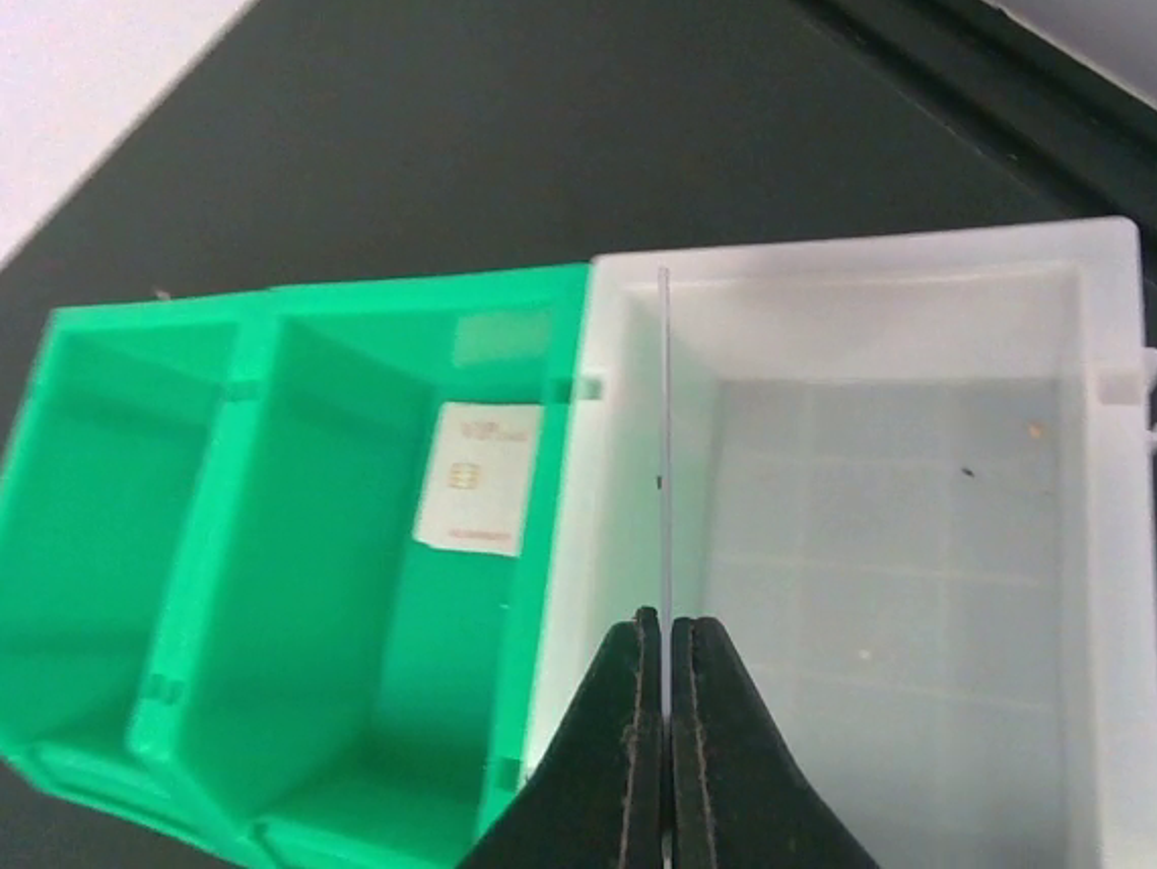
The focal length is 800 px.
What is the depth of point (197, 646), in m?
0.221
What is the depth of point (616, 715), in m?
0.069
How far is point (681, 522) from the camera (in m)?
0.238
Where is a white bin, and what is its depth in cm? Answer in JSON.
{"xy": [914, 441], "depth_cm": 23.1}
